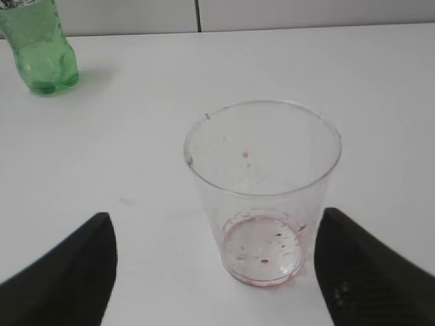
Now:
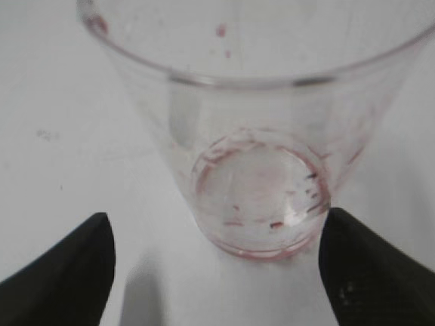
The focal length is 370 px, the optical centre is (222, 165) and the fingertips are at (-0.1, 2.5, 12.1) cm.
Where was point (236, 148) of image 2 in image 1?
[249, 217]
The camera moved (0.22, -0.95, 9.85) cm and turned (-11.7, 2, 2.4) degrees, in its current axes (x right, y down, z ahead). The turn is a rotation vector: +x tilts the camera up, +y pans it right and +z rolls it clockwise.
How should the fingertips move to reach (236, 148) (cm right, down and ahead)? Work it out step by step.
Match in image 1: (249, 217)
Lens distortion: small
Without the rotation = (249, 217) rotated by (11.7, -2, -2.4) degrees = (236, 140)
Parallax in y = 140 − 148 = -8 px, too small to triangulate
Depth by eye ≈ 16.1 cm
Right of the camera = (x − centre x) × depth / focal length = (236 − 222) × 16.1 / 370 = 0.6 cm
Down from the camera = (y − centre y) × depth / focal length = (148 − 165) × 16.1 / 370 = -0.7 cm
From the fingertips = (right, down, depth) − fingertips = (0.6, -0.7, 16.1) − (-0.1, 2.5, 12.1) = (0.7, -3.2, 4.0) cm
Is that point where the fingertips would close? no
